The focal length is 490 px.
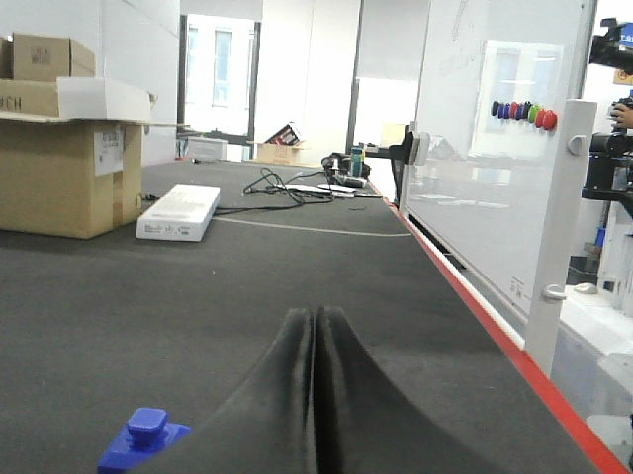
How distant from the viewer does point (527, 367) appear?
2.053 ft

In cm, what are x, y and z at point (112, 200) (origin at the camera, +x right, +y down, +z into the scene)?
(-46.0, -4.6, 110.8)

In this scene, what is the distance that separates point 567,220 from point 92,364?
603mm

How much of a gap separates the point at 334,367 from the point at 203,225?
1081mm

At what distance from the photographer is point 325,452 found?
0.261ft

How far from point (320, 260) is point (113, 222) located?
0.488 meters

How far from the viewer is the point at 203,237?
1.151 m

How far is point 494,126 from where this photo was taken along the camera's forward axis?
94.0 centimetres

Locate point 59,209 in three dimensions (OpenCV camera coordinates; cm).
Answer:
(-53.3, -2.4, 102.5)

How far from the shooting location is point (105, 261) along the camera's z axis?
0.907 meters

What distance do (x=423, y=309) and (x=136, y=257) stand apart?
1.790 feet

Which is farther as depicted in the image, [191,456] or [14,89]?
[14,89]

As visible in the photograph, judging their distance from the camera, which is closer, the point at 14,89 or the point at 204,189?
the point at 14,89

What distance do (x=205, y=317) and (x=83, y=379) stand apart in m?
0.205

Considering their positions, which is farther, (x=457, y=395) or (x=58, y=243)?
(x=58, y=243)

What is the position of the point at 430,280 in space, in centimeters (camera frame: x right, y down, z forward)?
(22.5, 11.8, 96.5)

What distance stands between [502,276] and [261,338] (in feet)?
1.429

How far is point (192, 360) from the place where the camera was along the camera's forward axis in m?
0.566

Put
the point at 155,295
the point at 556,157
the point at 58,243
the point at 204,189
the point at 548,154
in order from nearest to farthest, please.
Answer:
the point at 556,157 < the point at 548,154 < the point at 155,295 < the point at 58,243 < the point at 204,189

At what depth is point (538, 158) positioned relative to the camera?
723mm

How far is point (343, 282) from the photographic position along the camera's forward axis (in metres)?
0.904

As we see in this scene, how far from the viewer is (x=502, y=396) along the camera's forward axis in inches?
21.60

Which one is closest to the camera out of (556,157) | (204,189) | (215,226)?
(556,157)
